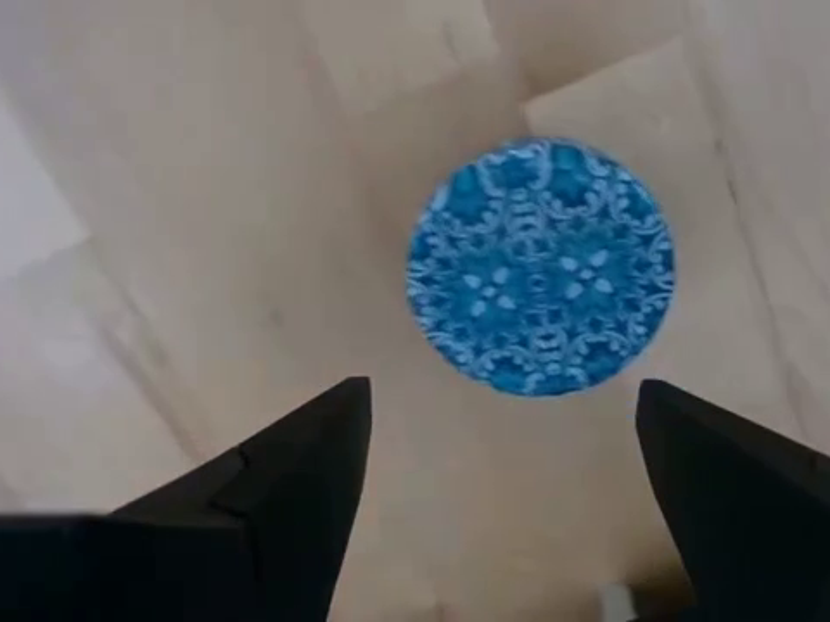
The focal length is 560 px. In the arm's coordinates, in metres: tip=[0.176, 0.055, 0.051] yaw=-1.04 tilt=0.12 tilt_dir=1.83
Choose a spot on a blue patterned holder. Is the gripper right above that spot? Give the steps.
Blue patterned holder: pixel (542, 260)
Going straight down, the gripper lands at: (514, 349)
Error right in the image ≈ 0.005 m
Error up in the image ≈ 0.021 m
Image right, in the arm's axes = (cos(yaw), sin(yaw)) = (cos(-1.04), sin(-1.04)) = (0.506, -0.862)
Image up, in the arm's axes = (-sin(yaw), cos(yaw)) = (0.862, 0.506)
Move = error right × image right + error up × image up = 0.005 × (0.506, -0.862) + 0.021 × (0.862, 0.506) = (0.021, 0.006) m
Target = tip + move = (0.176, 0.055) + (0.021, 0.006) = (0.197, 0.061) m
Distance to move = √(0.021² + 0.006²) = 0.022 m
Lined up (within 0.02 m)? 0.022 ≥ 0.02, so no
